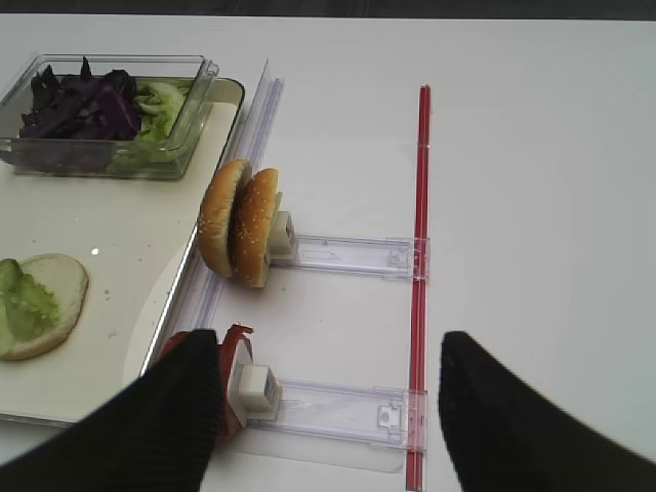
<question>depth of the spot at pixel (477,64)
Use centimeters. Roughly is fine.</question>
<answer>About 56 centimeters</answer>
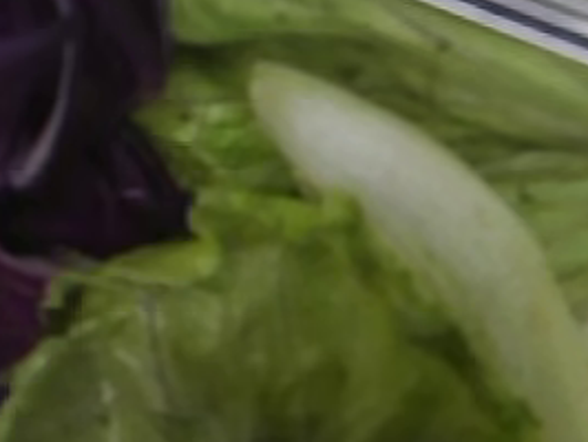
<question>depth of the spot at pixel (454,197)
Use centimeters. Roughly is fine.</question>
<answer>About 11 centimeters</answer>
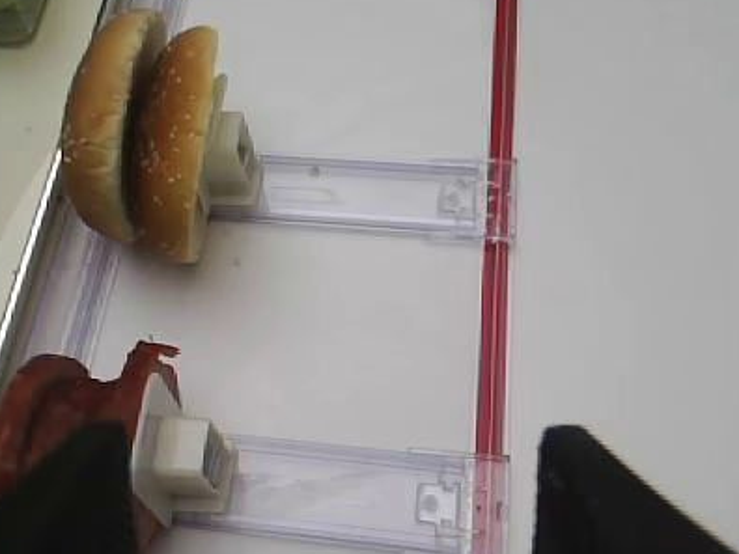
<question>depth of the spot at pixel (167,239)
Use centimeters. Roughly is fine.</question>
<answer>About 33 centimeters</answer>
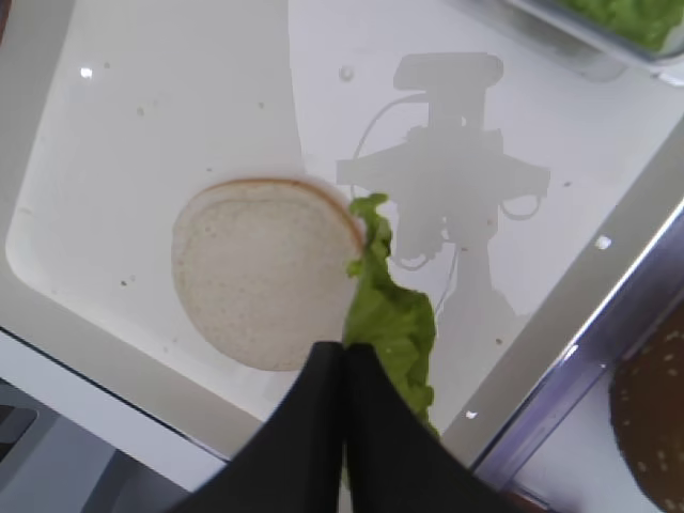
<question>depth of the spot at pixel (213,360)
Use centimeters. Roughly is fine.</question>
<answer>About 26 centimeters</answer>
